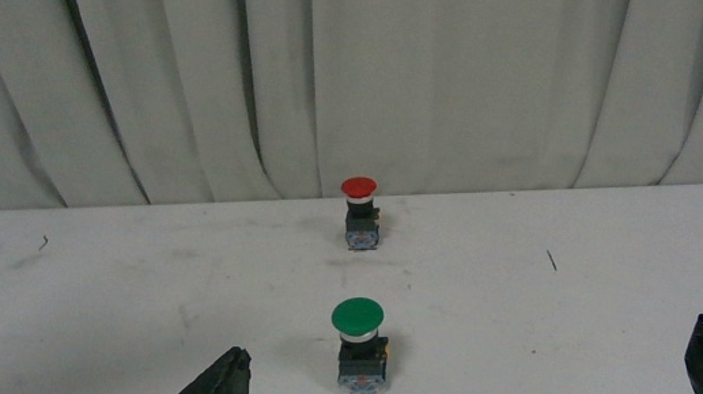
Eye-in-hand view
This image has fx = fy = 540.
Quick check: fingertips to the green button, along the approach axis, how far?
Answer:
23.2 cm
how much do we shift the wrist sideways to center the fingers on the green button
Answer:
left 4.4 cm
